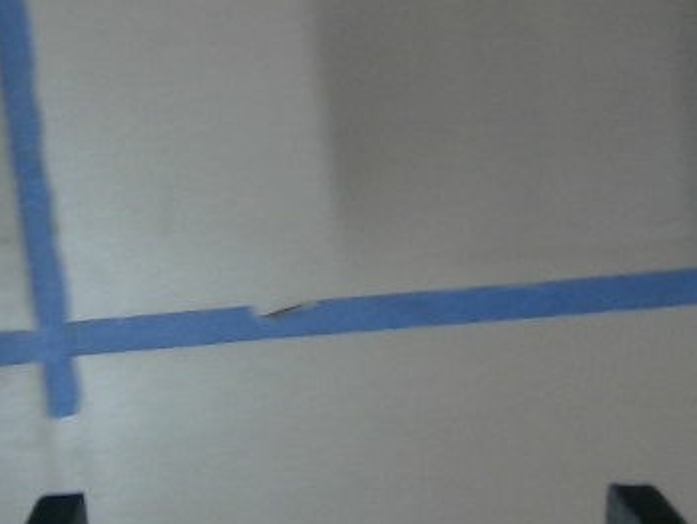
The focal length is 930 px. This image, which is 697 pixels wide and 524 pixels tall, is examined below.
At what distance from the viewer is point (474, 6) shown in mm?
228

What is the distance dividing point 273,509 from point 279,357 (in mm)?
46

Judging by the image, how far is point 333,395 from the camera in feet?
0.849

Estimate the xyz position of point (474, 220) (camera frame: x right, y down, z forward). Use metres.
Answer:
(0.033, -0.011, 0.245)

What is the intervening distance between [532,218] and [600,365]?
0.150 ft

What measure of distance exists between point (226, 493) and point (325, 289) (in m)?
0.067

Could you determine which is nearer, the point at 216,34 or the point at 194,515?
the point at 216,34

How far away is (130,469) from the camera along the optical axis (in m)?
0.264

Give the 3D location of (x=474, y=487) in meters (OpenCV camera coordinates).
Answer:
(0.035, 0.062, 0.269)

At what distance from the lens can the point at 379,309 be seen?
0.252 metres

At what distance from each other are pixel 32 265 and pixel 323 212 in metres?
0.080

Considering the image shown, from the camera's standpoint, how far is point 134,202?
0.789ft

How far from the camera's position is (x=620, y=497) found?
0.148m

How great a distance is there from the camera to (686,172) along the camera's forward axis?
24.3cm

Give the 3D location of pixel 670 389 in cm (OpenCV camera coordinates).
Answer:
(8.6, 3.4, 26.1)

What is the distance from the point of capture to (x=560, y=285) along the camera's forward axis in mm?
251

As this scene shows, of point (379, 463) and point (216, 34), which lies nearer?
point (216, 34)

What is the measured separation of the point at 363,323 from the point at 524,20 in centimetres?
8.9

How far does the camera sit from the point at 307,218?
0.243 m

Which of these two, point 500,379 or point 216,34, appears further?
point 500,379

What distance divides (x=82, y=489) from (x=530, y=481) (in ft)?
0.414
